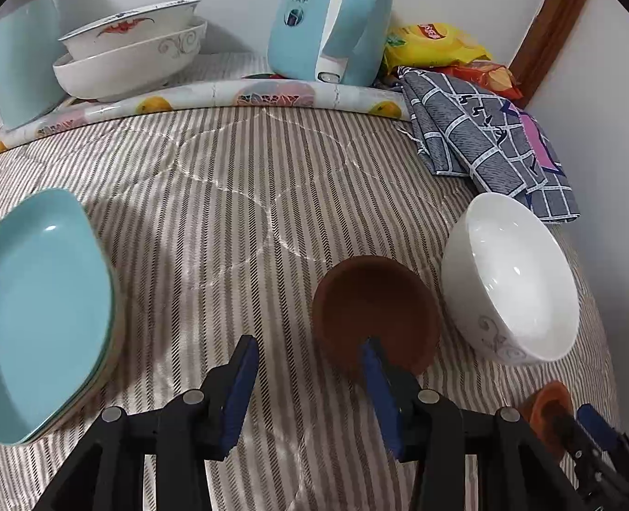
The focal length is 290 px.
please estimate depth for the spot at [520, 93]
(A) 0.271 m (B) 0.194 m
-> A
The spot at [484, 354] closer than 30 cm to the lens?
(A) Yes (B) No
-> A
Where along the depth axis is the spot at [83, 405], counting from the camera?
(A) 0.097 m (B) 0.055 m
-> A
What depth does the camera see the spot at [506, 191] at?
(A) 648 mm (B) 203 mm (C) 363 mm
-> B
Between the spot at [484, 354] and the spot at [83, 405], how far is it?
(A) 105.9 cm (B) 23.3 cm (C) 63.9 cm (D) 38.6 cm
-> B
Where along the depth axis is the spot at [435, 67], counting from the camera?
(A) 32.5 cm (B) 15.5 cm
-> A
